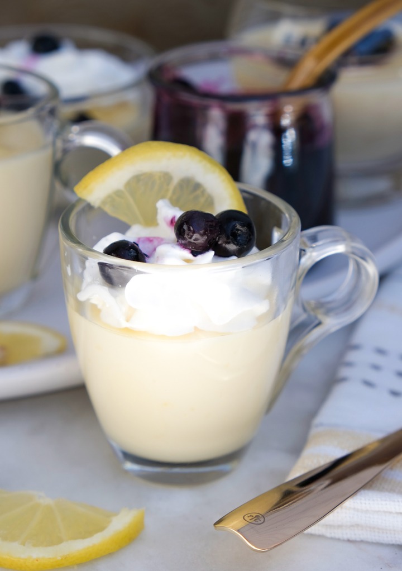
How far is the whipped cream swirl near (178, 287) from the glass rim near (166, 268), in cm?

0.6 cm

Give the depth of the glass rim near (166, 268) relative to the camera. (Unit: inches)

12.1 in

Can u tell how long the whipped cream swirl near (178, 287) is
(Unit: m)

0.049 m

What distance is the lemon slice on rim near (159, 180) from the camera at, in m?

0.343 m

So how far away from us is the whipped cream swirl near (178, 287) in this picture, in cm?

31.0 cm

